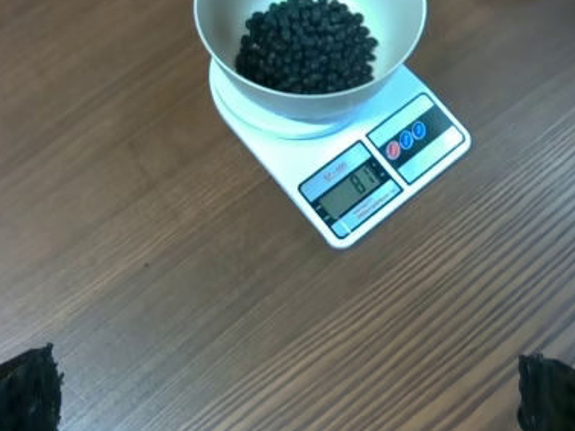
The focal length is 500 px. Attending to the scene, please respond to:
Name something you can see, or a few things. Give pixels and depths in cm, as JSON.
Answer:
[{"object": "scale", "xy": [383, 171], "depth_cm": 39.6}]

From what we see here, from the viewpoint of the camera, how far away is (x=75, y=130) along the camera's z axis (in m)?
0.438

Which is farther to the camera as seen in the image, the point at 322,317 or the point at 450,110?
the point at 450,110

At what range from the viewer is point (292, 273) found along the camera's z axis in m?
0.392

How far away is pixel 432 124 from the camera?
0.406 metres

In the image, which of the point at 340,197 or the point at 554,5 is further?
the point at 554,5

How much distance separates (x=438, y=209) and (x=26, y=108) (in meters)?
0.373

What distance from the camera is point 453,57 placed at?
449mm

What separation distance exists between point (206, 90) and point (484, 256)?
0.278m

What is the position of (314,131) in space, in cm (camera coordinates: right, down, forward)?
(2.2, -6.7, 39.1)

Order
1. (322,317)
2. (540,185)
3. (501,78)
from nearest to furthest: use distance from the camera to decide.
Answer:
1. (322,317)
2. (540,185)
3. (501,78)

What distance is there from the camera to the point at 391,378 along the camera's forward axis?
36.7 centimetres

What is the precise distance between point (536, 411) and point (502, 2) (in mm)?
474

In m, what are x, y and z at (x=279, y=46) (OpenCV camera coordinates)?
(-0.006, -0.137, 0.397)

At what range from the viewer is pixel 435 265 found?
0.391 m

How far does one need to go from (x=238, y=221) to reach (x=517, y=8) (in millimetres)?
337

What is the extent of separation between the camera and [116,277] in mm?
396

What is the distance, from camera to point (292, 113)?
357 mm
